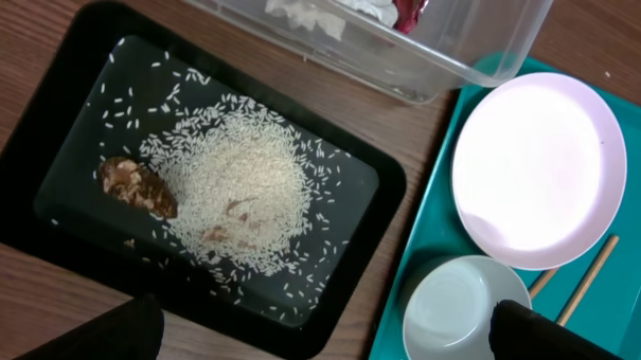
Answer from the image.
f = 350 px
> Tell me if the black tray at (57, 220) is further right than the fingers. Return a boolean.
false
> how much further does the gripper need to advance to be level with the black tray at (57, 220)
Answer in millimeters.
around 163 mm
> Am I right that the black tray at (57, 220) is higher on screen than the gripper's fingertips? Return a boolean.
true
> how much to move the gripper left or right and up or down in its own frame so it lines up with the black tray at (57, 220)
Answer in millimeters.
left: 217 mm and down: 69 mm
